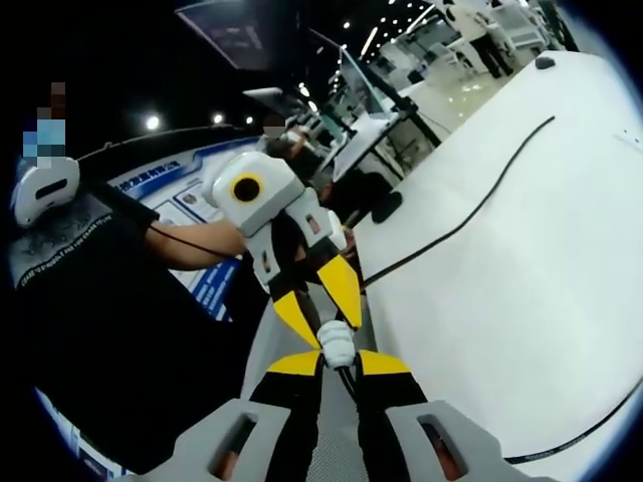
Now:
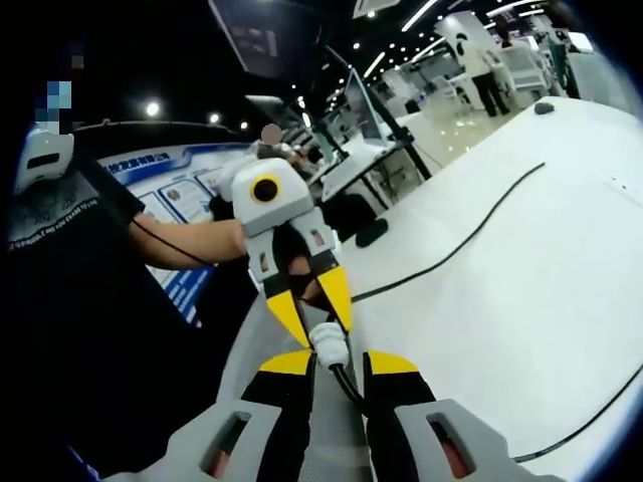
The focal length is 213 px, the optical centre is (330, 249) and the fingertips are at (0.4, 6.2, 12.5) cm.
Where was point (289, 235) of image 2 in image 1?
[287, 225]
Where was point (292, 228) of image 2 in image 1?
[289, 217]
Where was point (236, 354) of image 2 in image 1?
[258, 349]
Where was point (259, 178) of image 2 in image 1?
[238, 178]
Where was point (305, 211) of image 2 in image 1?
[295, 198]
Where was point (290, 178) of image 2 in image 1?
[272, 171]
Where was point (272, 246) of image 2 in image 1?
[272, 242]
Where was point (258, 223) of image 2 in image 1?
[251, 223]
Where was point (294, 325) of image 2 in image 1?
[301, 326]
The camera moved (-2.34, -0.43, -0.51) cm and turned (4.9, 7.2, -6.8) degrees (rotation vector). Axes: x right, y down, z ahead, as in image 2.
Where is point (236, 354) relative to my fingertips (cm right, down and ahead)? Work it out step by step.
Same point in image 1: (258, 349)
Lens distortion: too large to triangulate
Estimated depth ≈ 26.1 cm
Right of the camera ≈ -13.7 cm
Down from the camera ≈ 15.4 cm
Offset = (right, down, depth) − fingertips = (-13.7, 15.4, 26.1) − (0.4, 6.2, 12.5) = (-14.1, 9.2, 13.6) cm
If I closed now, would that point be between the fingertips? no
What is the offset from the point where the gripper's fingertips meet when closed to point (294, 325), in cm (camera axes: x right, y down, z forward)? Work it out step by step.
Same point in image 1: (301, 326)
Lens distortion: small
Corrected for the turn = (301, 326) rotated by (-4.9, -7.2, 6.8) degrees = (261, 344)
Disparity in x = 261 − 294 = -33 px
Pixels from centre = 261 − 330 = -69 px
Depth = (focal length × move right − pixels from centre × move ahead) / disparity = (213 × (-2.34) − (-69) × (-0.51)) / (-33) = (-498.42 − 35.19) / (-33) = -533.61 / (-33) = 16.2 cm
Right of the camera ≈ -2.9 cm
Down from the camera ≈ 6.1 cm
Offset = (right, down, depth) − fingertips = (-2.9, 6.1, 16.2) − (0.4, 6.2, 12.5) = (-3.3, -0.1, 3.7) cm
If I closed now, would that point be between the fingertips? no
